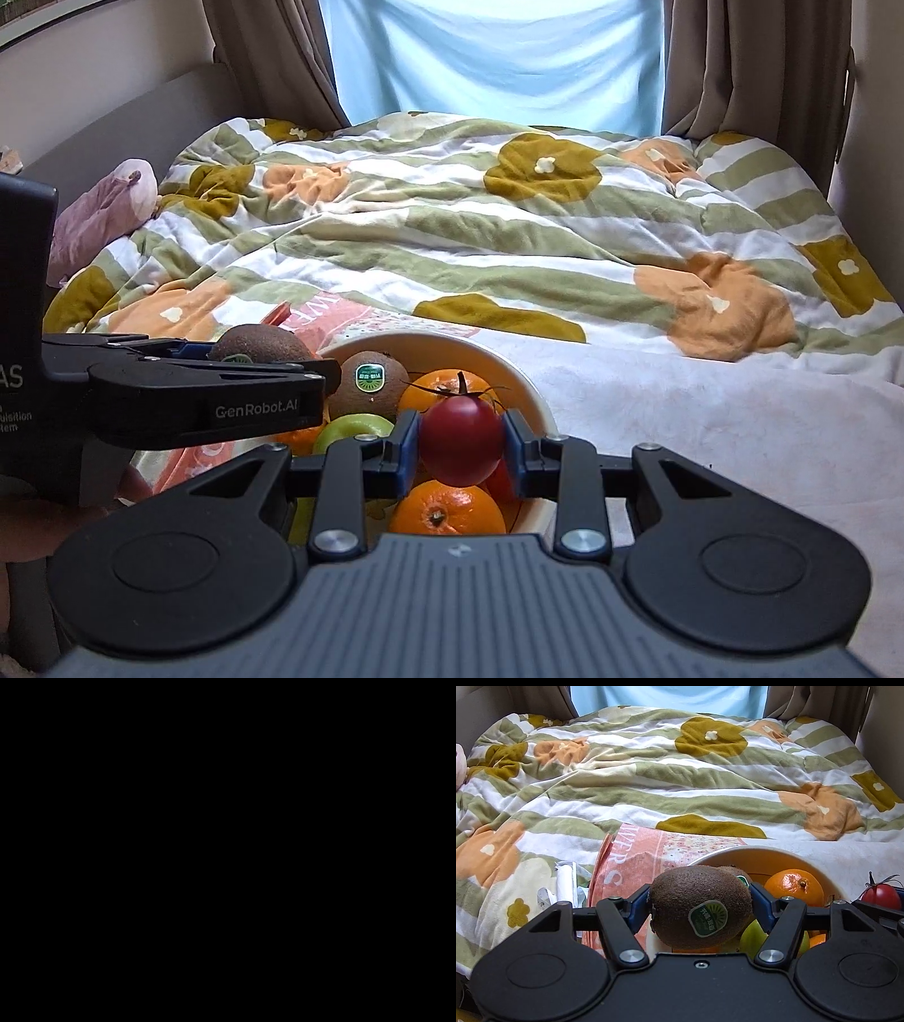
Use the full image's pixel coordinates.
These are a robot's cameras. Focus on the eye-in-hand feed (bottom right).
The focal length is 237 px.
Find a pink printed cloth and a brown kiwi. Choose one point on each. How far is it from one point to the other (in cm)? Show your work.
Pink printed cloth: at (641, 859), depth: about 26.6 cm
Brown kiwi: at (700, 905), depth: about 11.5 cm
Gap in the image plane: about 6.9 cm
Depth gap = 26.6 - 11.5 = 15.1 cm
Total distance = sqrt(gap in the image plane^2 + depth gap^2) = sqrt(6.9^2 + 15.1^2) = 16.6 cm
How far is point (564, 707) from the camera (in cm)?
103.8
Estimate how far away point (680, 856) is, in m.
0.274
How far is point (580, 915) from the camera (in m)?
0.088
